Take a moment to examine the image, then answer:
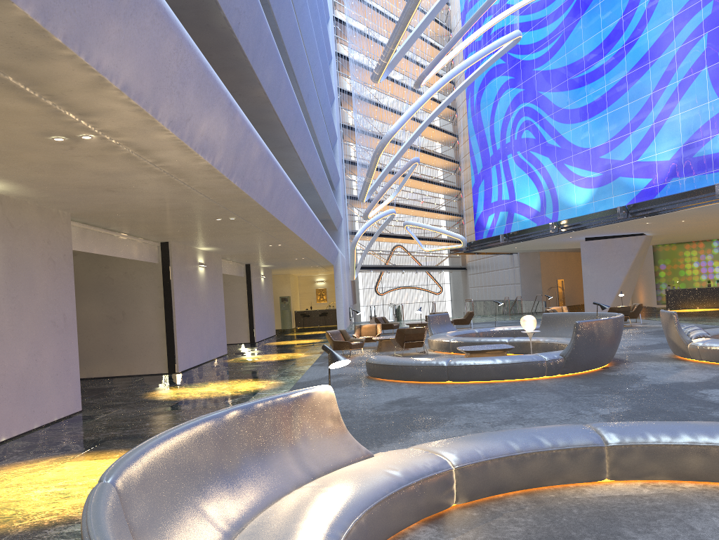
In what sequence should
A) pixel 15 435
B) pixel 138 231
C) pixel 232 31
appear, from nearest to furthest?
pixel 15 435, pixel 232 31, pixel 138 231

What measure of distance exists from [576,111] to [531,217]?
6.54 m

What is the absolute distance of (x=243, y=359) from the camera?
62.6 feet

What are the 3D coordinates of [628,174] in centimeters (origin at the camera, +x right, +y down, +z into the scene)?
(1183, -513, 2742)

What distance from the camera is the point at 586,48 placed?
2963 centimetres

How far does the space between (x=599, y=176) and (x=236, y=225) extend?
21.1 m

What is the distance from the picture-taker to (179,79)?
19.8ft

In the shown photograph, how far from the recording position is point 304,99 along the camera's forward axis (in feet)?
70.4

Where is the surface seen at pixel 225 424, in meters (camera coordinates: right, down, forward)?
(-0.84, 0.84, 3.92)

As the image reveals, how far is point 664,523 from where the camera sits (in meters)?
4.21

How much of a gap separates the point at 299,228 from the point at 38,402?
28.5 ft

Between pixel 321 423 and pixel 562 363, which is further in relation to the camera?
pixel 562 363

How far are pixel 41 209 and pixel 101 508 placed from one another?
9007 mm

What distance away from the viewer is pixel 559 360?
11.1 m

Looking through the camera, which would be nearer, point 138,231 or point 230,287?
point 138,231

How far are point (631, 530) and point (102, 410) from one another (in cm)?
910

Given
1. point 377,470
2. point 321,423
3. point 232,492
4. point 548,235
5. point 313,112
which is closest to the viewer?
point 232,492

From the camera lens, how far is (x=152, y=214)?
11.6 m

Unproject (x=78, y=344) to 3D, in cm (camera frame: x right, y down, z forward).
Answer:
(-734, 140, 1627)

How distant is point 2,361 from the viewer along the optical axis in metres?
8.60

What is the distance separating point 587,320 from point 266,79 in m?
7.77

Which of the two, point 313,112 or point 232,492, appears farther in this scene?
point 313,112

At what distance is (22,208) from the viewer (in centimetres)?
933
